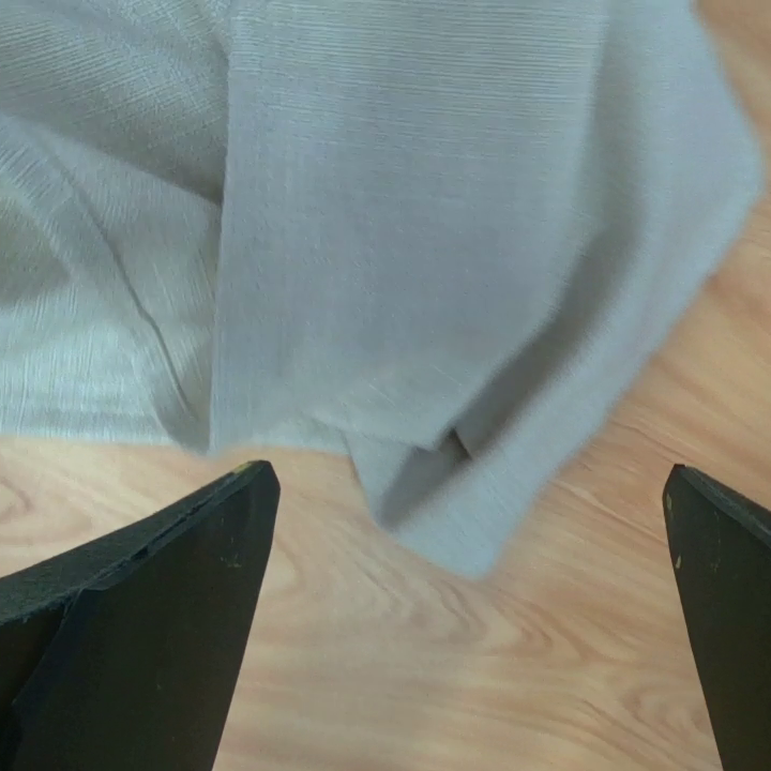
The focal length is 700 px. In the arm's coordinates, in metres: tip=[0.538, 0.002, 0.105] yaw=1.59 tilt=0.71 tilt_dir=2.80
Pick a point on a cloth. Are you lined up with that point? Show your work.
Cloth: pixel (337, 226)
Where the gripper would land if lowered straight down: (398, 395)
Offset right in the image ≈ -0.019 m
Offset up in the image ≈ 0.053 m
Image right, in the arm's axes = (cos(yaw), sin(yaw)) = (cos(1.59), sin(1.59)) = (-0.019, 1.000)
Image up, in the arm's axes = (-sin(yaw), cos(yaw)) = (-1.000, -0.019)
Move = offset right * image right + offset up * image up = -0.019 * (-0.019, 1.000) + 0.053 * (-1.000, -0.019) = (-0.053, -0.020) m
Goal = tip + move = (0.538, 0.002) + (-0.053, -0.020) = (0.485, -0.018) m
Distance to move = sqrt((-0.053)^2 + (-0.020)^2) = 0.057 m
Lined up (within 0.02 m)? 0.057 >= 0.02, so no
